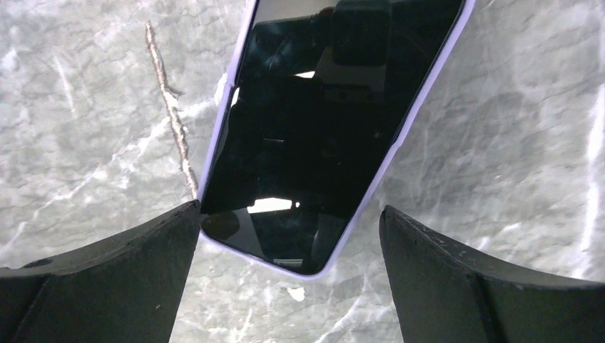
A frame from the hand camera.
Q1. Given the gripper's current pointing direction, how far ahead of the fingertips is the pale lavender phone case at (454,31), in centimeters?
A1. about 3.1 centimeters

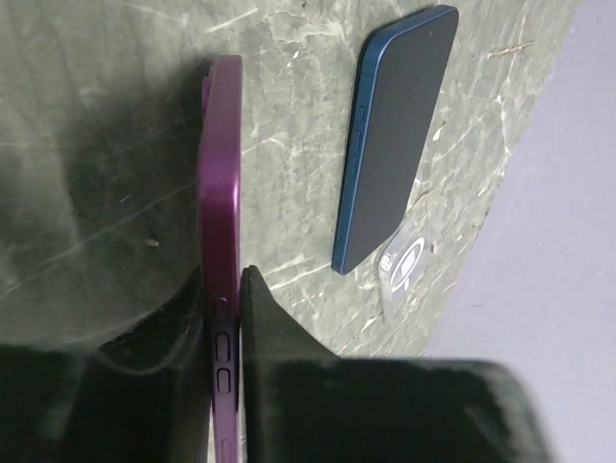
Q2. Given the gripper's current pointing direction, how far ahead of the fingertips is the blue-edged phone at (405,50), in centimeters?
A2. about 10.2 centimeters

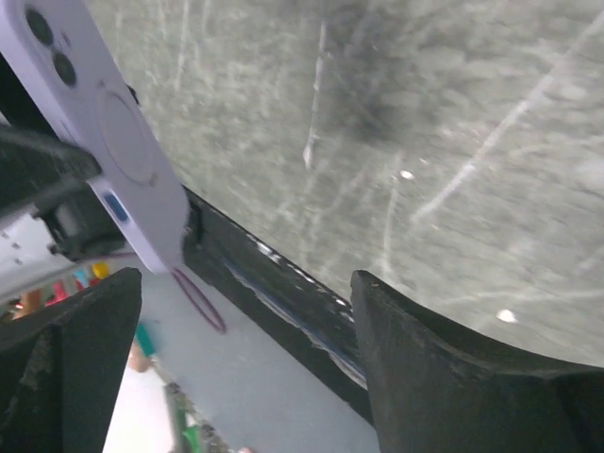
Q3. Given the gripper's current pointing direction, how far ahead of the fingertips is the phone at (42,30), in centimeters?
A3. about 9.4 centimeters

